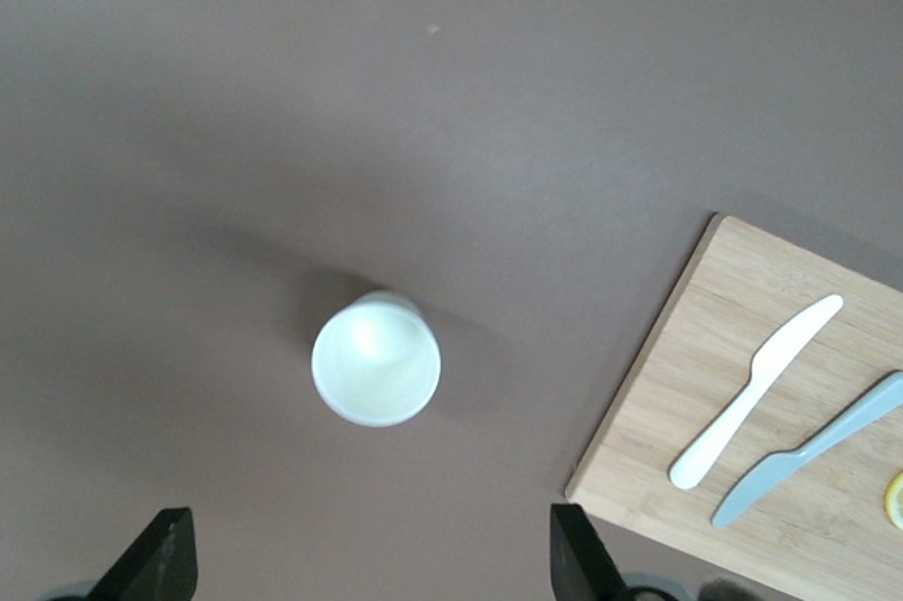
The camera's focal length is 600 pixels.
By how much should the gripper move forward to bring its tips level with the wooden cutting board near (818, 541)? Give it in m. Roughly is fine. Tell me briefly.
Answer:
Around 0.27 m to go.
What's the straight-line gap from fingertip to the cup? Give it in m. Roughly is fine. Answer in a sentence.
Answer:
It's 0.28 m.
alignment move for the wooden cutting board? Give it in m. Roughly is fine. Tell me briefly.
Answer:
Just 0.32 m right and 0.16 m down.
